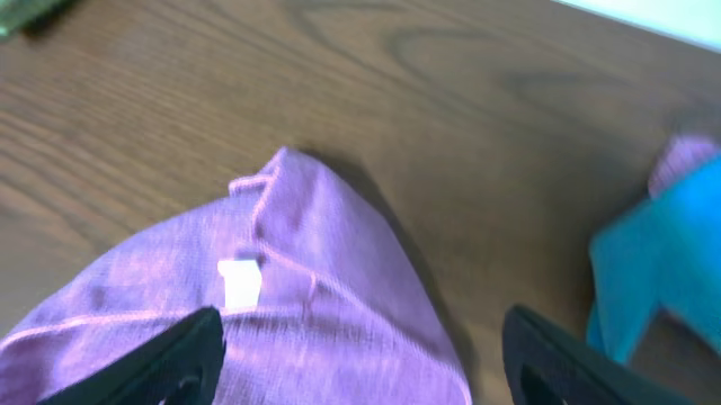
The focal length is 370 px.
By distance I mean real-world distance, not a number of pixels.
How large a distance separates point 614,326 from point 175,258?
27.4 centimetres

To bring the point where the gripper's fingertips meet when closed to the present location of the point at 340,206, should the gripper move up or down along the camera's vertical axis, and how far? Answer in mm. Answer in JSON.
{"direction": "up", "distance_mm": 31}

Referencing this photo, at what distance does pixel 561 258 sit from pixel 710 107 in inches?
7.66

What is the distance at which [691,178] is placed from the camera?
0.798 feet

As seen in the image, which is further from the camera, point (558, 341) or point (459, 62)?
point (459, 62)

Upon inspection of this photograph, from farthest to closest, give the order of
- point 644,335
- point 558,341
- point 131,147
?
point 131,147, point 644,335, point 558,341

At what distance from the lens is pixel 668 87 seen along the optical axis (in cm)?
30.6

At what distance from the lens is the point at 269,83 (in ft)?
0.967

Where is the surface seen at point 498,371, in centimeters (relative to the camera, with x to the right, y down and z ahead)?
(9.1, 11.1, 23.4)

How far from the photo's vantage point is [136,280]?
0.207 metres

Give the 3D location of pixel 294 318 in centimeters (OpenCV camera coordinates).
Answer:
(-3.8, 7.2, 22.3)

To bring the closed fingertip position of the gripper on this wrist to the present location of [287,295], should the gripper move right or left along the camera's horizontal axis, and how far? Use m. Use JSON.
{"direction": "left", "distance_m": 0.041}

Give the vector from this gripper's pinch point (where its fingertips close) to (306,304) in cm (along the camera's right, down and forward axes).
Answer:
(-3.0, 2.7, 12.4)

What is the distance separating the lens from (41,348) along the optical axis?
0.668ft

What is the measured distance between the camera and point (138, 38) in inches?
11.98

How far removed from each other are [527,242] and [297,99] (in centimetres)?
20.5

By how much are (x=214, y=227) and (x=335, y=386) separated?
122mm

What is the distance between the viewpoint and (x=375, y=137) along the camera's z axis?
28.3 cm

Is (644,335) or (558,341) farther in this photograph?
(644,335)

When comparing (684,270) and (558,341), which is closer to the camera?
(558,341)

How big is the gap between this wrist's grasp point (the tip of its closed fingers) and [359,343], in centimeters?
14.0

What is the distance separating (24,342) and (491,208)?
296 mm

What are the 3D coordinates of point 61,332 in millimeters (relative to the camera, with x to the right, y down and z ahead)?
(-168, 75, 205)

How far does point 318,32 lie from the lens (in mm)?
312

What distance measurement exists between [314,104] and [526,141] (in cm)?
16.9

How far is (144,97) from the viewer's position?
0.943ft

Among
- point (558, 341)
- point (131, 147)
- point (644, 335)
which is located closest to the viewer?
point (558, 341)
